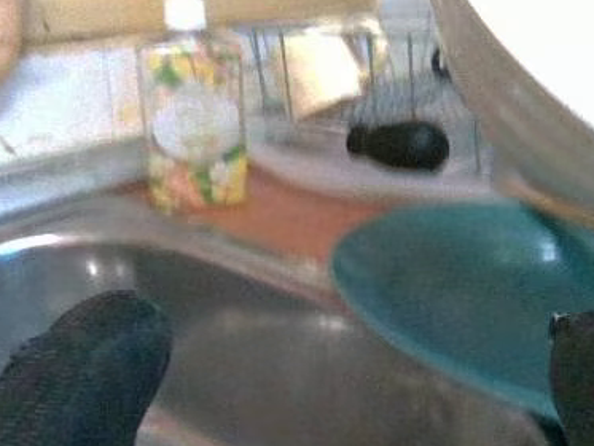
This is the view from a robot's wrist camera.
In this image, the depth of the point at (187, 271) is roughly 16.5 in.
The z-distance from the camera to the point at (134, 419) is 3.3 in.
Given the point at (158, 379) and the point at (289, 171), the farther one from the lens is the point at (289, 171).
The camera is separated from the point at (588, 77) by 8.9 in.
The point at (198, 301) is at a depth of 16.5 in.
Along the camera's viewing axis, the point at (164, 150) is 18.7 in out.
